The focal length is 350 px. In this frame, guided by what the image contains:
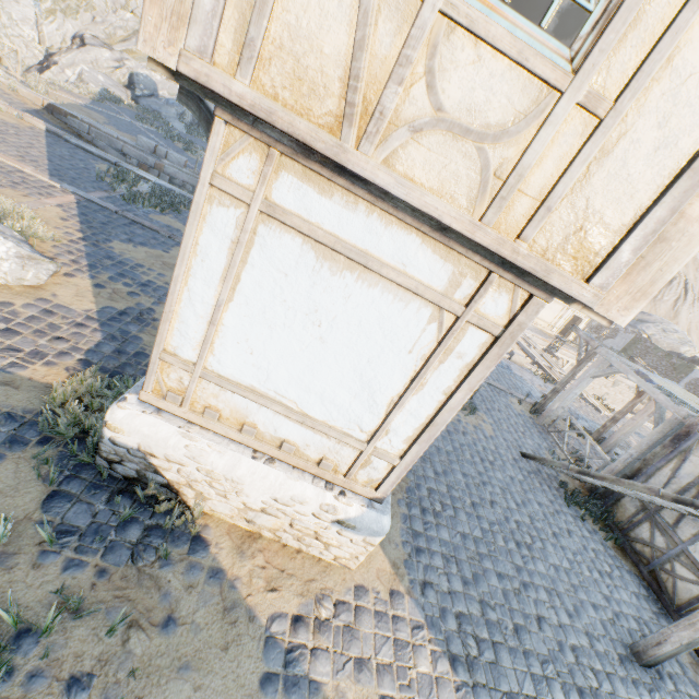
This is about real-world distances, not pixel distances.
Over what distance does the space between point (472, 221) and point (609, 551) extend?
860 centimetres

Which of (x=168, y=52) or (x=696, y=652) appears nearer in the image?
(x=168, y=52)

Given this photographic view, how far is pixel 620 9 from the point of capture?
1968 millimetres

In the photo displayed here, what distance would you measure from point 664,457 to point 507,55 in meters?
9.27

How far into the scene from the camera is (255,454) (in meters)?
3.90

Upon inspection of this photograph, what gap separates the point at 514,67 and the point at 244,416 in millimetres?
3686

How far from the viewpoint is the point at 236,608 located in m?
3.53

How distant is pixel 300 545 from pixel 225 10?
498 cm

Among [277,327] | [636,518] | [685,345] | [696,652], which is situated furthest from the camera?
[685,345]

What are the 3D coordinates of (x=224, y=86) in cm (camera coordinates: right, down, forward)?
(-82, -171, 228)

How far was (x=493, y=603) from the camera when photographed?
502 centimetres

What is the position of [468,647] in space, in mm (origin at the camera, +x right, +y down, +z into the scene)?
(1469, 3689, 4332)

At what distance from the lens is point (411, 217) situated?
8.93ft

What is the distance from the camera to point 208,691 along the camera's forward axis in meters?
2.96

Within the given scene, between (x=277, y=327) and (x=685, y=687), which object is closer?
(x=277, y=327)

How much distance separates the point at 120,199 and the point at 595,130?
1200cm

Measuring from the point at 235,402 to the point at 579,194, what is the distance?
3517 millimetres

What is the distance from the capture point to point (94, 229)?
8.21 metres

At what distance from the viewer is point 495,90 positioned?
2.21 m

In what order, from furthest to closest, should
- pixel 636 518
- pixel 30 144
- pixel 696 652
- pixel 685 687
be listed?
pixel 30 144, pixel 636 518, pixel 696 652, pixel 685 687

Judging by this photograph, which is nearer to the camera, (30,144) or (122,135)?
(30,144)

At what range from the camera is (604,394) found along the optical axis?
1144 inches

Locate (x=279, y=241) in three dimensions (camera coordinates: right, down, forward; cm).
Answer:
(-59, -91, 294)
